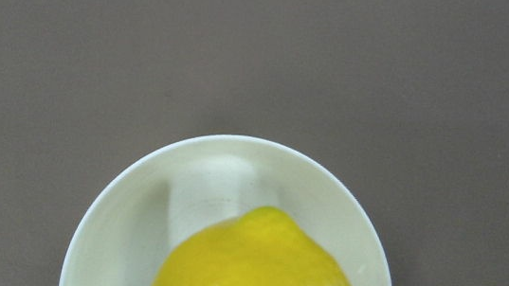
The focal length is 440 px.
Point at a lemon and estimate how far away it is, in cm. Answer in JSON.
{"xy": [251, 267], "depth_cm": 14.2}
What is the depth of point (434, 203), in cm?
20.7
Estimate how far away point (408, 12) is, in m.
0.213
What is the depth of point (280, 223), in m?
0.161
